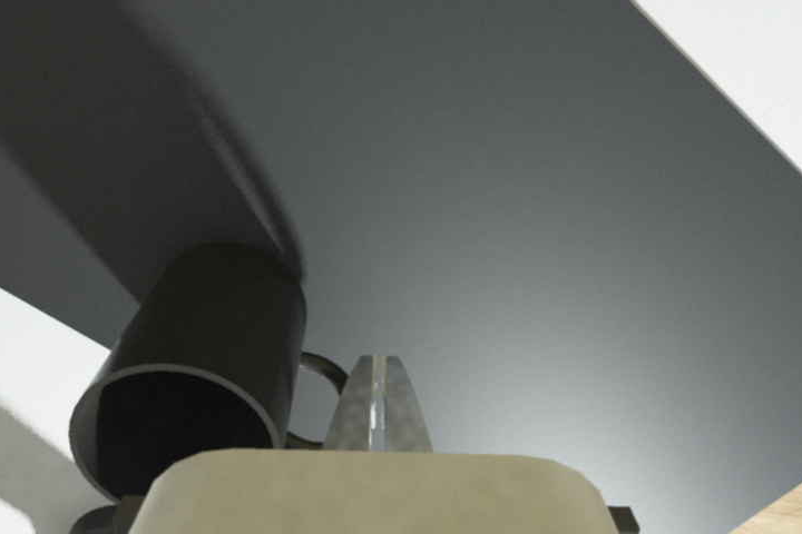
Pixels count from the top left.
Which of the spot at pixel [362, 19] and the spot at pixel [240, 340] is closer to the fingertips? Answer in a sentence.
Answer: The spot at pixel [240, 340] is the nearer one.
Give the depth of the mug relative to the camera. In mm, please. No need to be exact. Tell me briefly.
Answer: Somewhere near 249 mm.
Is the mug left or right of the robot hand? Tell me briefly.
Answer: From what I can see, left.
